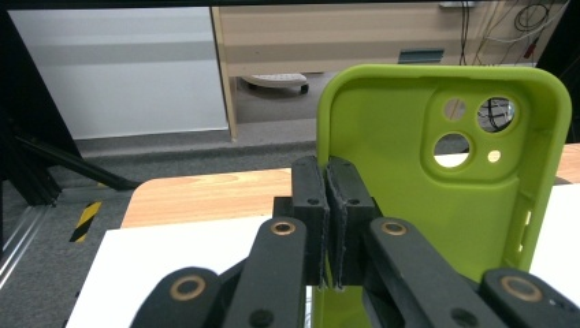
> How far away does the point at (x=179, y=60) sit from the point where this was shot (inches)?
About 47.1 in from the camera.
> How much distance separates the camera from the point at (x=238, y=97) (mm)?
About 1834 mm from the camera.
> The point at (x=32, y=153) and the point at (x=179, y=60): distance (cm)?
That's roughly 63.5 cm.
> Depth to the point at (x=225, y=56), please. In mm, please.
1241 mm.
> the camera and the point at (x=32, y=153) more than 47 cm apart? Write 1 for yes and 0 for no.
1
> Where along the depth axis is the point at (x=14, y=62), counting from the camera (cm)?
It's roughly 89.4 cm from the lens.
